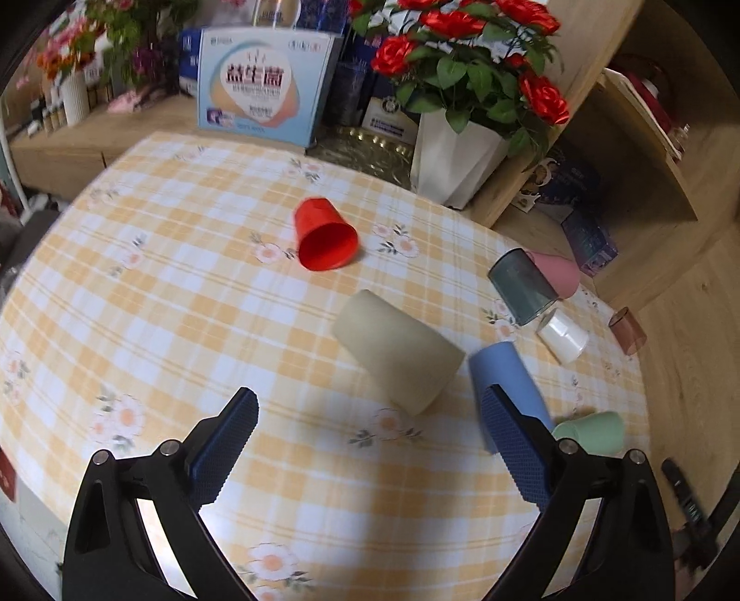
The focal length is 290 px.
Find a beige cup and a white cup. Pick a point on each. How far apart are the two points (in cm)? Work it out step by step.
Beige cup: pixel (412, 362), depth ≈ 21.6 cm
White cup: pixel (561, 334), depth ≈ 32.5 cm
Gap across the image ≈ 23.1 cm
Depth gap = 32.5 − 21.6 = 10.9 cm
Distance = √(gap across the image² + depth gap²) = √(23.1² + 10.9²) = 25.5 cm
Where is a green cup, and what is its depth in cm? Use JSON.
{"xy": [595, 437], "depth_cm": 23.3}
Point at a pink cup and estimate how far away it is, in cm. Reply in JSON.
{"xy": [561, 272], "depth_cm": 37.9}
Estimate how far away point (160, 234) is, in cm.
26.9
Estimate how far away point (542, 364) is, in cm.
34.2
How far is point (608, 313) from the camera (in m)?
0.50
